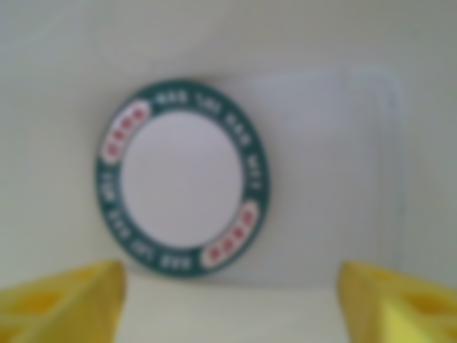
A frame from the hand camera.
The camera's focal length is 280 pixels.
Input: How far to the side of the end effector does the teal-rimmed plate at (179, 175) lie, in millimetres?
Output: 49 mm to the left
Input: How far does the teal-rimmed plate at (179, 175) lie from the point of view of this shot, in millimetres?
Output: approximately 262 mm
